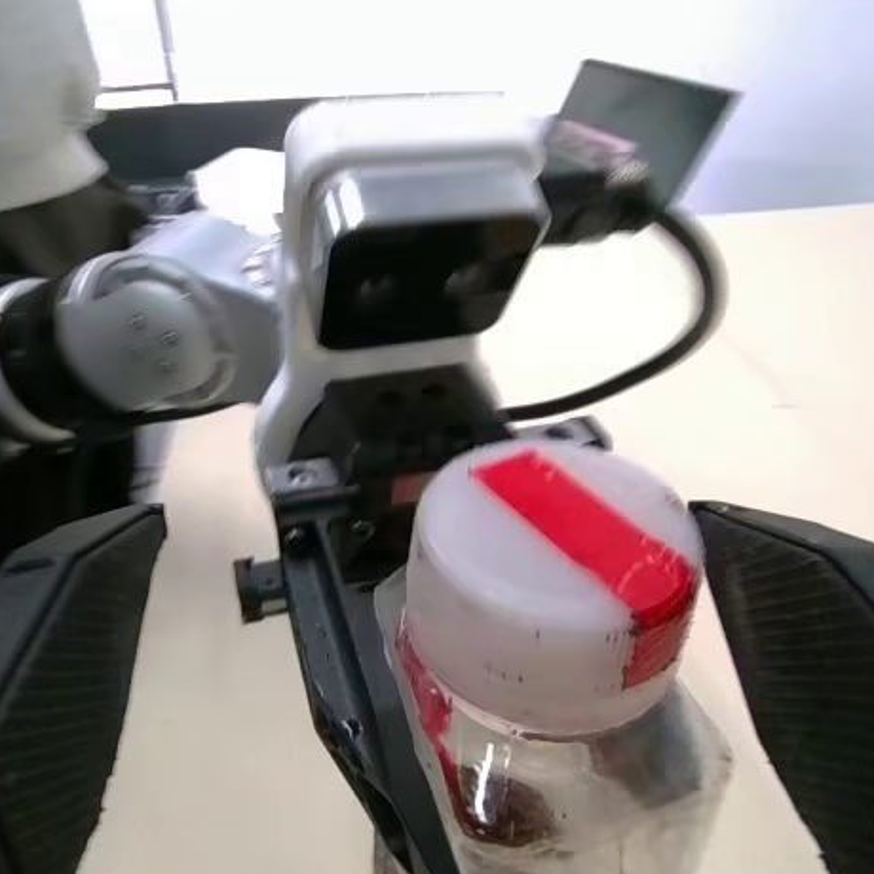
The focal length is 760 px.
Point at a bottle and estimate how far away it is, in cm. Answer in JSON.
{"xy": [536, 612], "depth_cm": 8.4}
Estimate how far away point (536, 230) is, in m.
0.137
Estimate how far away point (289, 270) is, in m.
0.143
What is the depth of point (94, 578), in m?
0.078
